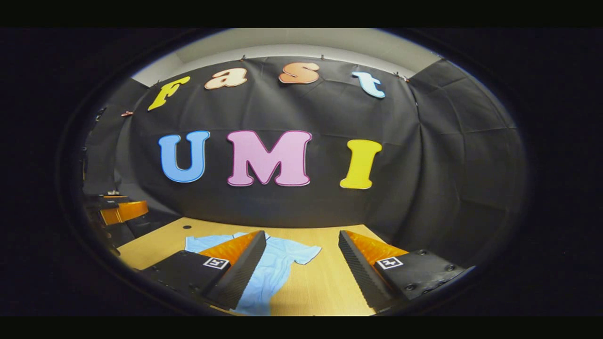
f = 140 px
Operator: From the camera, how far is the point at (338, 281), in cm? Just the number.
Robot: 32.1
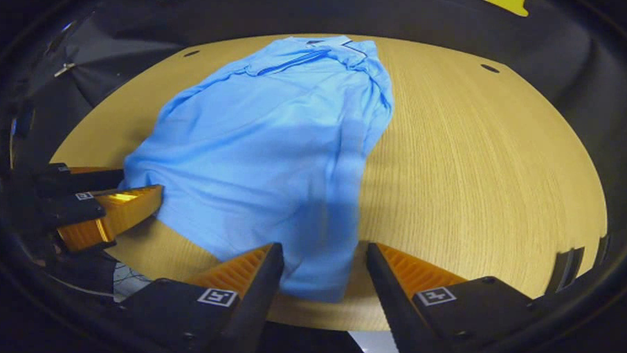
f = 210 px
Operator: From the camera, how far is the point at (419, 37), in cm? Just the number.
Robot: 44.1
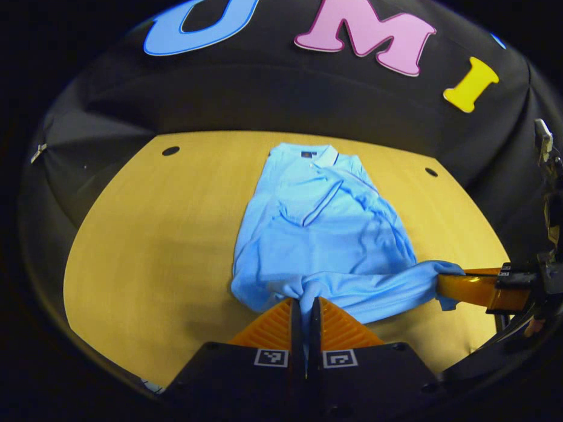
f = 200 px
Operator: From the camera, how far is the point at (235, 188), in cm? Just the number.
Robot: 38.1
